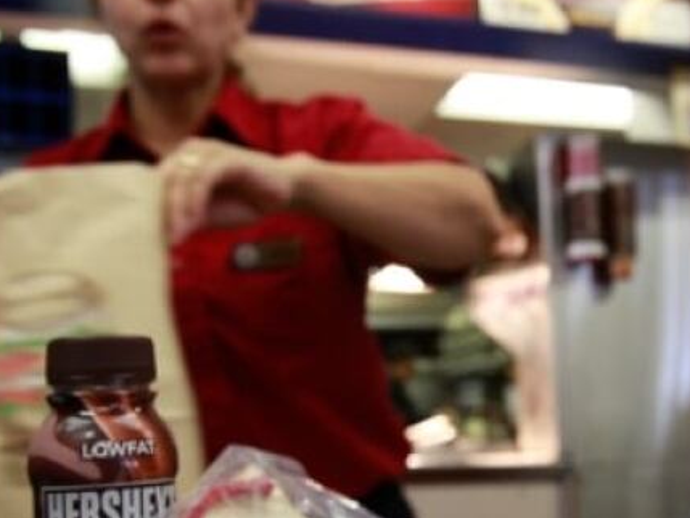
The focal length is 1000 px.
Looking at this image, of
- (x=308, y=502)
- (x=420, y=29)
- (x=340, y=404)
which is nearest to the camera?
(x=308, y=502)

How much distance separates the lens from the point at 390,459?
3.41 feet

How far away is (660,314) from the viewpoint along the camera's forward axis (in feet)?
7.65

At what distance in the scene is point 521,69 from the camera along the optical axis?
214 centimetres

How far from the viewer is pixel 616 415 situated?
2.28 metres

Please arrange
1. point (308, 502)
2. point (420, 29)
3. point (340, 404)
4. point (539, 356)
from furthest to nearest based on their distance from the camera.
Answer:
point (539, 356) > point (420, 29) > point (340, 404) > point (308, 502)

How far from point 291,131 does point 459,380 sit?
4.89 ft

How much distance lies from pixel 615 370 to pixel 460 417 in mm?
406

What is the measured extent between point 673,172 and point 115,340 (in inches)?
83.1

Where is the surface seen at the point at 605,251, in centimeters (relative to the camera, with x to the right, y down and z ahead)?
(61, -2, 229)

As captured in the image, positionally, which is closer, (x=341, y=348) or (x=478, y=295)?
(x=341, y=348)

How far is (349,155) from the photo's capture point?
3.52 ft

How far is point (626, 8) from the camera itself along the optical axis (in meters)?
2.11

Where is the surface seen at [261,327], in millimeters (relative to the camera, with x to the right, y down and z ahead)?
(-84, 69, 1024)

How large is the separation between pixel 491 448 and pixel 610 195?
66cm

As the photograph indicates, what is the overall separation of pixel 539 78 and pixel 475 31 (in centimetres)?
29

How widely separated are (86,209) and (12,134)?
1.43 meters

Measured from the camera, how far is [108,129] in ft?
3.68

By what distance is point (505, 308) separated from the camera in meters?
2.48

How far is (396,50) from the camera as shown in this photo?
1985 millimetres

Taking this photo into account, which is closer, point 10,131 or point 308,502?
point 308,502

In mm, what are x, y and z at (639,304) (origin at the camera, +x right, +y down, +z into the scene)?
(702, 109, 2326)

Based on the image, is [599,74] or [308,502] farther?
[599,74]
